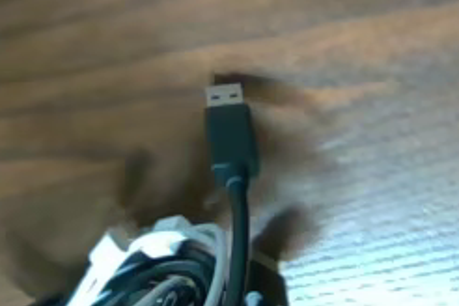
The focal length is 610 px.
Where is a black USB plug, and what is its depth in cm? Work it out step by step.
Position in the image: (226, 116)
Edges: (208, 137), (252, 130)
Size in pixels = sqrt((252 - 208)^2 + (137 - 130)^2) = 45 px
True size: about 1.4 cm
Distance = focal length * true size / size in pixels = 610 * 1.4 / 45 = 19.0 cm
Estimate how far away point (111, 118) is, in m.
0.223
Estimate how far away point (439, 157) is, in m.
0.188
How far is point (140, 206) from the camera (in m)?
0.226
